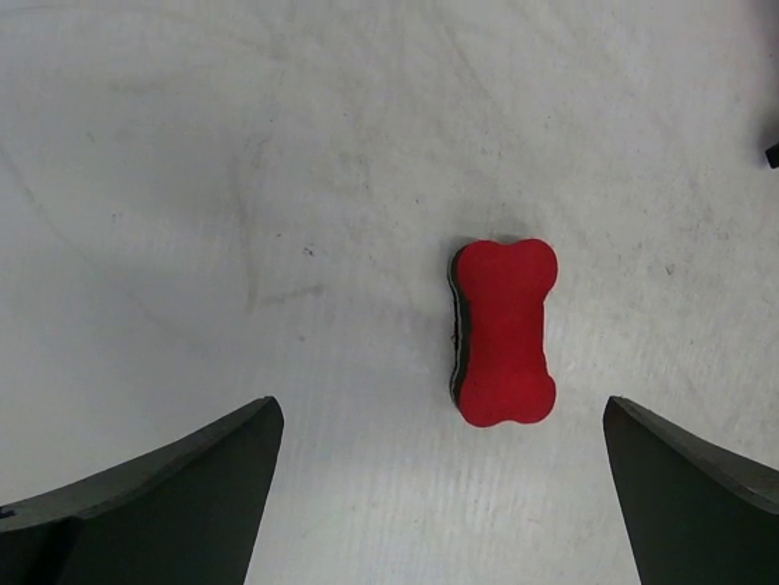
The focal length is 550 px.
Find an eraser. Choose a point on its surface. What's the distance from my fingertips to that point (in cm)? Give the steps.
Where the fingertips would meet: at (441, 410), depth ≈ 14.9 cm
Eraser: at (502, 333), depth ≈ 21.0 cm
Forward = object depth − fingertip depth = 21.0 − 14.9 = 6.1 cm
Right of the fingertips ≈ 2.3 cm
Down from the fingertips ≈ -2.2 cm
Distance = √(forward² + right² + down²) = √(6.1² + 2.3² + (-2.2)²) = 6.9 cm
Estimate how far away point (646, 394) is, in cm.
24.5
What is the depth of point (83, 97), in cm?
19.1
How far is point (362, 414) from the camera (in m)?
0.22
